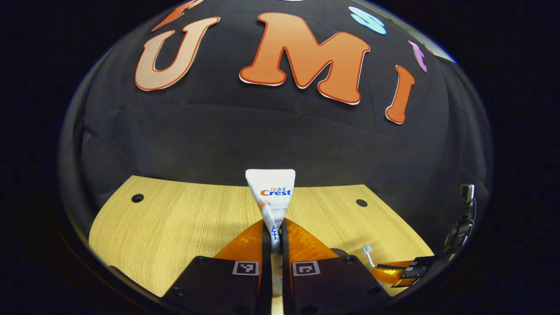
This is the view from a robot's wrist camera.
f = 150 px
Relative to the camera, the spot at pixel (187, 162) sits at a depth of 0.43 m.
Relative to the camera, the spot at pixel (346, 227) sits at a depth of 0.40 m.
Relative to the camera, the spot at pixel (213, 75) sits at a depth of 0.31 m.
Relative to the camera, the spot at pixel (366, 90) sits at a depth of 0.39 m.
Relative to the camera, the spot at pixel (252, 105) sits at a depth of 0.38 m.
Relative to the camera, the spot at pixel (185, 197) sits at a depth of 0.42 m.
